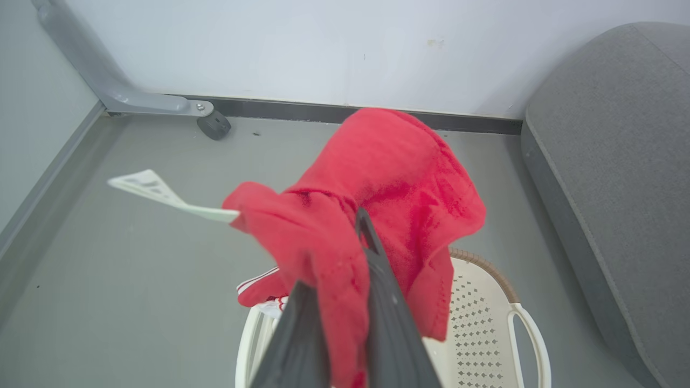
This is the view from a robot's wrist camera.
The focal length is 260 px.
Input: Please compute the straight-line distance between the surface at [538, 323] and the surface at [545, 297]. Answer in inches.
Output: about 2.1 in
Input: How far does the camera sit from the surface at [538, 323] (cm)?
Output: about 45.8 cm
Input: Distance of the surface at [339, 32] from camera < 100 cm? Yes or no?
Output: yes
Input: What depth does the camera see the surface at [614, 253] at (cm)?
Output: about 38.1 cm
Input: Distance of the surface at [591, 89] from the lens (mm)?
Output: about 428 mm
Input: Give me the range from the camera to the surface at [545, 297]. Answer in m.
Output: about 0.483 m
